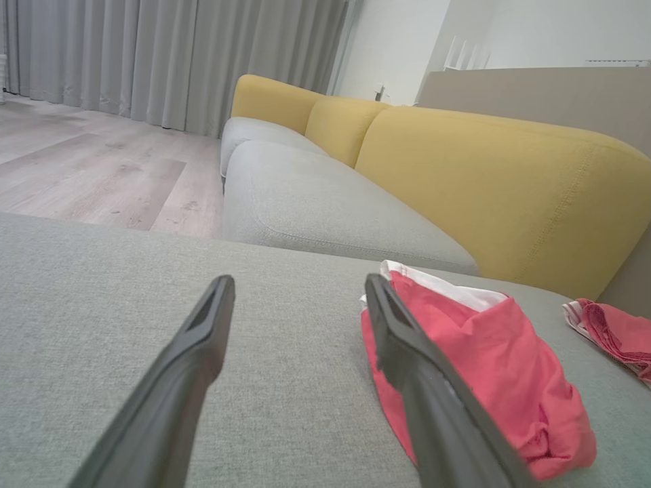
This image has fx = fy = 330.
I need to know if the point at (95, 33) is closer than 2 m to the camera. Reply YES or NO.
Answer: NO
What's the distance from my viewpoint to the point at (548, 182) (m)?
Answer: 0.7
How far is the point at (142, 68) from where the picture was taken (m)?
Answer: 2.9
Estimate the distance from the camera to the point at (7, 78). [m]
Answer: 2.6
Is the point at (268, 64) farther from the camera than the point at (449, 116)? Reply YES or NO.
Answer: YES
Could you check if the point at (290, 429) is closer to the camera than 0.4 m? Reply YES or NO.
Answer: YES
